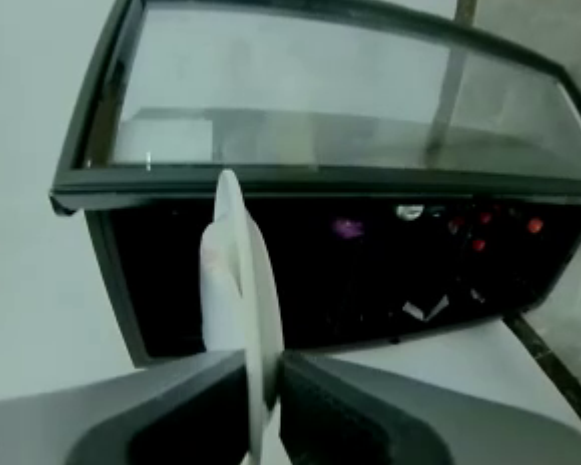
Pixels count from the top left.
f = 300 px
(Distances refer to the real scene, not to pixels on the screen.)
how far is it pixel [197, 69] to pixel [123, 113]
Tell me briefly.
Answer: Pixel [197, 69] and pixel [123, 113] sit about 118 mm from each other.
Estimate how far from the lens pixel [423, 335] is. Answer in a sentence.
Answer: The estimated depth of pixel [423, 335] from the camera is 656 mm.
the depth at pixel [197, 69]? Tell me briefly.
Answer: Pixel [197, 69] sits 359 mm from the camera.
